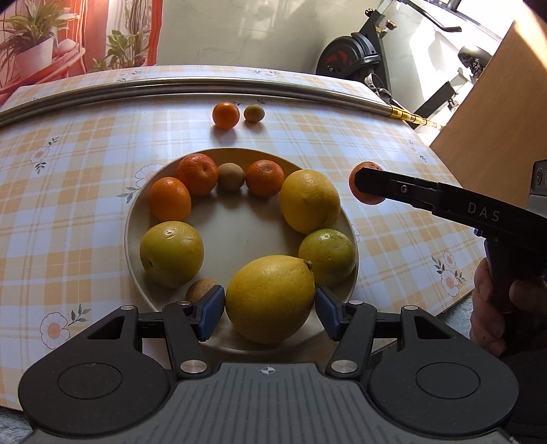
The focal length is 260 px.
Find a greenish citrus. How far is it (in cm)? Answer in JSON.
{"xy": [327, 257], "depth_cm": 19.0}
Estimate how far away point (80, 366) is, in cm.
4.9
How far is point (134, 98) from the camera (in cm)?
31.3
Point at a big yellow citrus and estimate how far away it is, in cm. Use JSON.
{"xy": [309, 200], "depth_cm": 20.7}
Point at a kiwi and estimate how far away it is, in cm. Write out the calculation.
Pixel: (231, 177)
Edge pixels: (231, 163), (231, 192)
Size in pixels = 192 - 163 = 29 px
Real size ~ 2.8 cm
Distance from the camera = focal length * real size / size in pixels = 260 * 2.8 / 29 = 25.1 cm
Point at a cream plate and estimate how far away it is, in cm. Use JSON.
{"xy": [135, 202], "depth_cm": 18.7}
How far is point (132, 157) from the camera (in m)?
0.249
